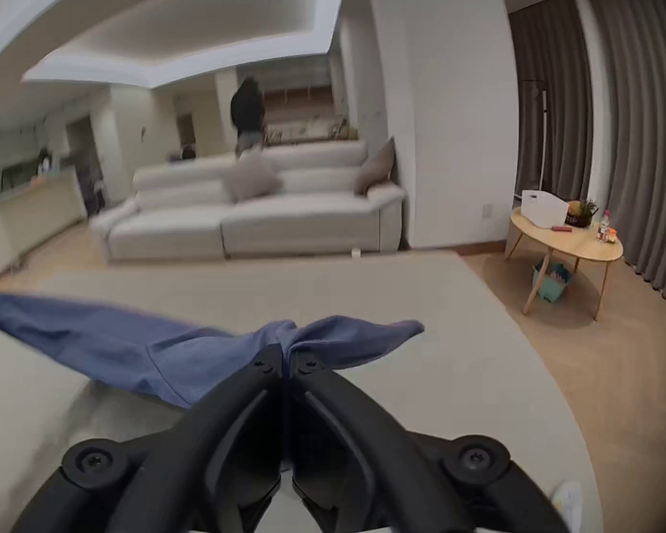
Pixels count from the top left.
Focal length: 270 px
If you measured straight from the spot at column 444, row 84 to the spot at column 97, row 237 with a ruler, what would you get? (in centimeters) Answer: 296.8
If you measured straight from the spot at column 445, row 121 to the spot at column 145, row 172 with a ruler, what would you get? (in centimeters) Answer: 269.9
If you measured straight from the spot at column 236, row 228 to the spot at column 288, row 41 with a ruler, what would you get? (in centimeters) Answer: 431.0
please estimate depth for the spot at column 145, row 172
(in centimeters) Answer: 217.2
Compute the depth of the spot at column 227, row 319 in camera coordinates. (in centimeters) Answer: 71.1
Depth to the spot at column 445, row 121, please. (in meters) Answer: 1.415
